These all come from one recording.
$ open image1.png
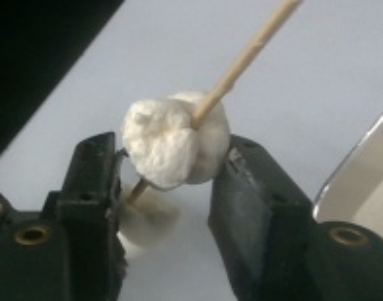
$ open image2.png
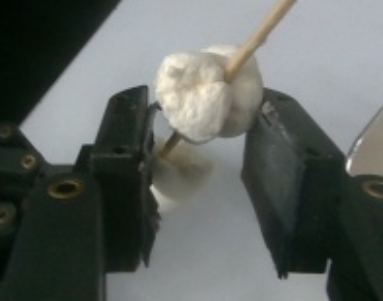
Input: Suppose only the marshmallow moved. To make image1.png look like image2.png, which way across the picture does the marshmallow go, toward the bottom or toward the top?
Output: toward the top
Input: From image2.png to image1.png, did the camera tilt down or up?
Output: up
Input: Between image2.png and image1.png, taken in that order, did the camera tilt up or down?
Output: up
